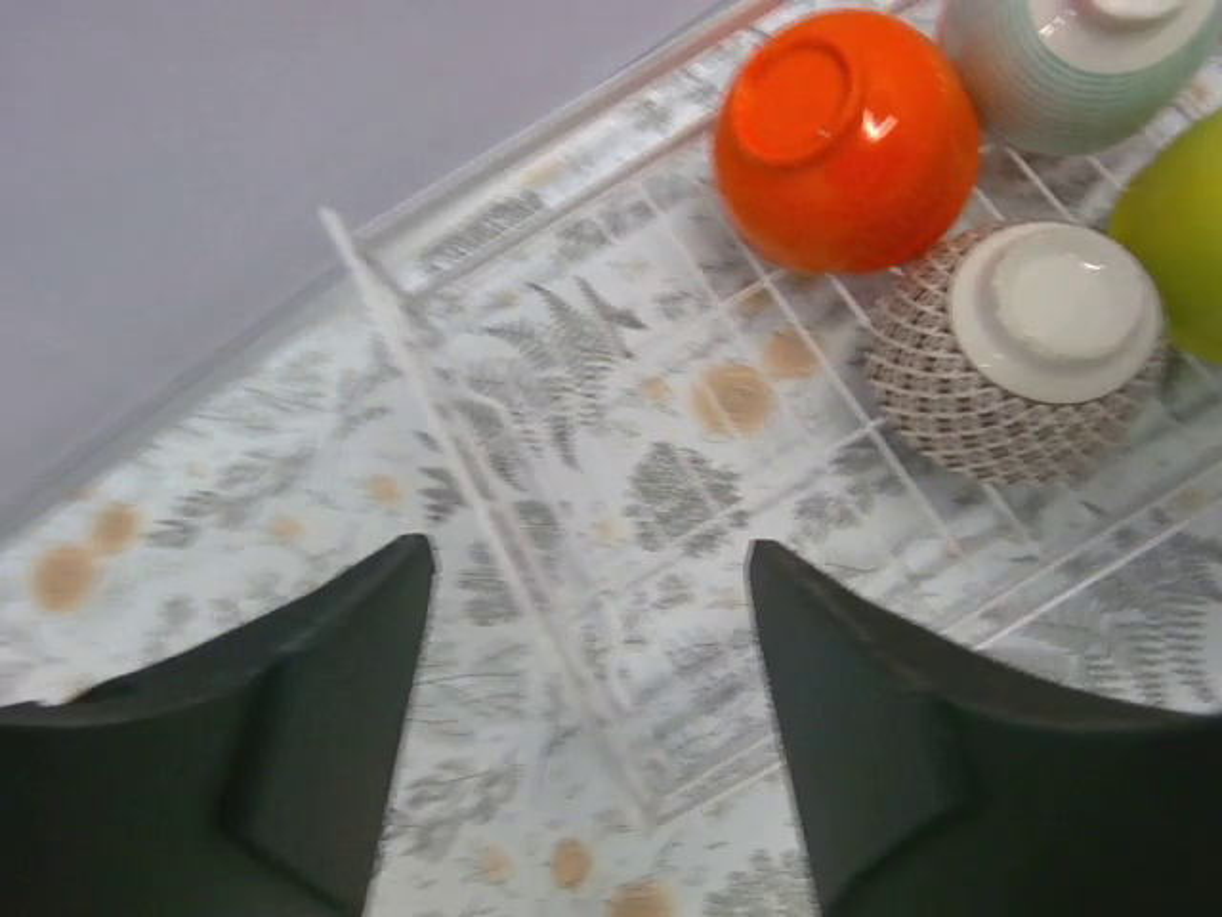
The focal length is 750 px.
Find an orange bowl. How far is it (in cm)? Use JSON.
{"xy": [846, 138], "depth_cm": 29.0}
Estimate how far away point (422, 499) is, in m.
0.400
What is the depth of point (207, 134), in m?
0.346
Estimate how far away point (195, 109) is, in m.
0.332
